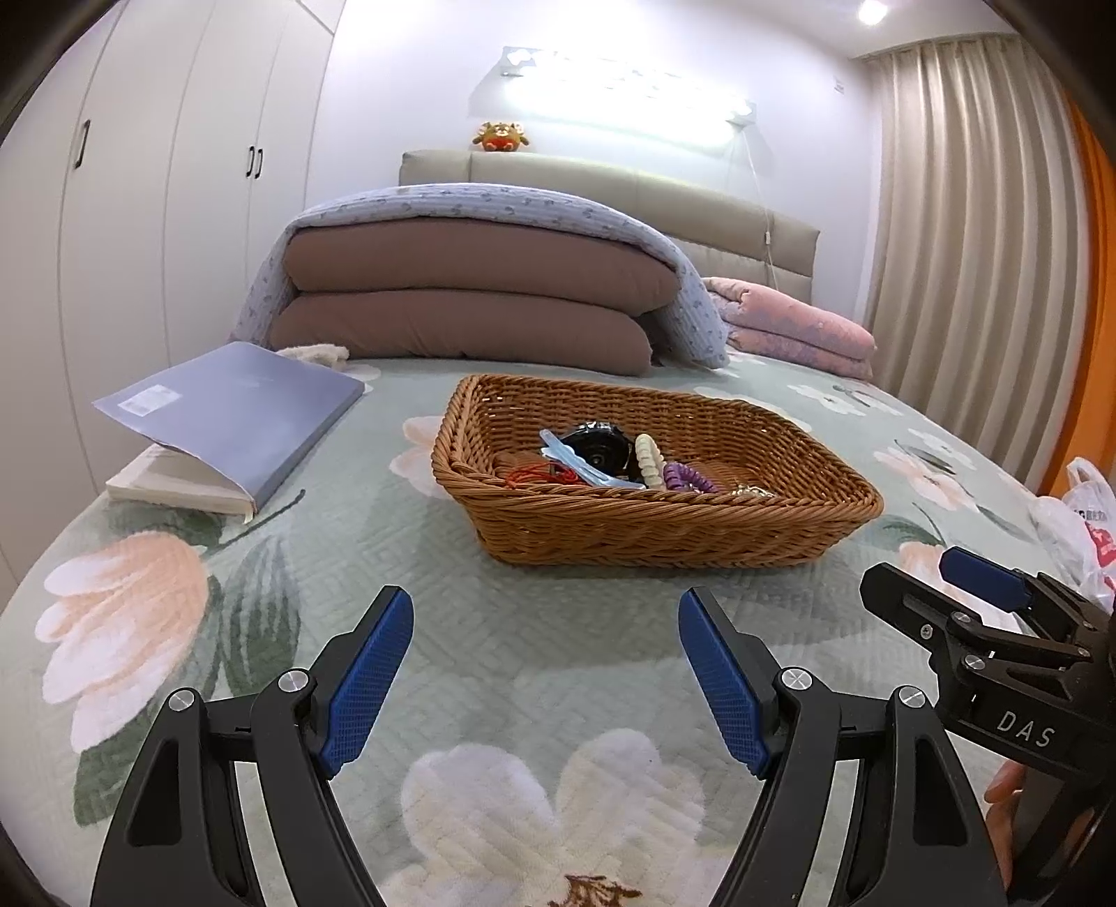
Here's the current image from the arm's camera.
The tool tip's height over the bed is 3 inches.
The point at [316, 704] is 3 inches above the bed.
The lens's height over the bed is 6 inches.
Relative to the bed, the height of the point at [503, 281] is 5 inches.
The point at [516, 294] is 4 inches above the bed.
